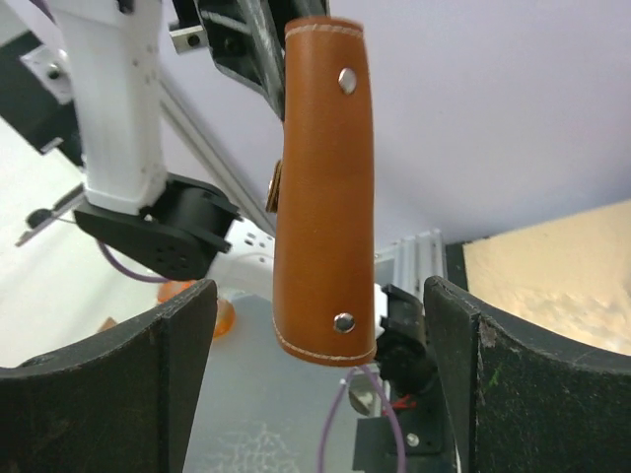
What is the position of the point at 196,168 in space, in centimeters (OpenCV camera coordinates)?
(-22.5, -13.2, 69.4)

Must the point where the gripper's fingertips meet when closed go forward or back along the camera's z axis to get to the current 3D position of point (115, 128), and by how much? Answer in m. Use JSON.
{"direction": "forward", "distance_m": 0.151}

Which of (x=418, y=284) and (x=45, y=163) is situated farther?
(x=45, y=163)

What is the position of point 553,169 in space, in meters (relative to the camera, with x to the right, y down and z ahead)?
(0.358, -0.111, 0.593)

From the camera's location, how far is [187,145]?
65.3 centimetres

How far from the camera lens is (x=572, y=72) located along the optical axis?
507 mm

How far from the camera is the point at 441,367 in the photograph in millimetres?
128

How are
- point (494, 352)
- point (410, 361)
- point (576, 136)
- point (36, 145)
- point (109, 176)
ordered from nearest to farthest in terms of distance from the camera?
point (494, 352) < point (109, 176) < point (410, 361) < point (576, 136) < point (36, 145)

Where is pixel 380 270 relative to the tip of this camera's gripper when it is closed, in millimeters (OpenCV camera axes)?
(111, 39, 586)

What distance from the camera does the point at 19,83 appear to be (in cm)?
89.1

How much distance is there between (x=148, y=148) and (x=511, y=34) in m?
0.465

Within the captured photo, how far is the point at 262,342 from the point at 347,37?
2.301ft

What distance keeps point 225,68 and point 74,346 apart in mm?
143

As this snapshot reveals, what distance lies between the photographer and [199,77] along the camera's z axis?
0.610 m

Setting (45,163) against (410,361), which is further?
(45,163)

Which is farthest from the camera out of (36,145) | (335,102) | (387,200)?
(36,145)

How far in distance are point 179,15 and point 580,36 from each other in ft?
1.684

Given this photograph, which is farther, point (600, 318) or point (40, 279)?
point (40, 279)

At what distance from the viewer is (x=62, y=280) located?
7.828ft

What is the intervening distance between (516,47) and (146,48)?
0.457 meters

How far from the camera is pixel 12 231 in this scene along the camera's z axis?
2226mm

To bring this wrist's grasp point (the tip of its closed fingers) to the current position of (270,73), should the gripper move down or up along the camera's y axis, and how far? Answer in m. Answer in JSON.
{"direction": "up", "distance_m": 0.078}

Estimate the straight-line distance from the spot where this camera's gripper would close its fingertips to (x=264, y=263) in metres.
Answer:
0.249

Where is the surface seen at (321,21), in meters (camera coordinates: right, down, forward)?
(0.000, -0.064, 0.111)

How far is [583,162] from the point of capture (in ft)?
1.886

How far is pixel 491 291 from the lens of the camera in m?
0.577

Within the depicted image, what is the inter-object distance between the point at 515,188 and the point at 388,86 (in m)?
0.266
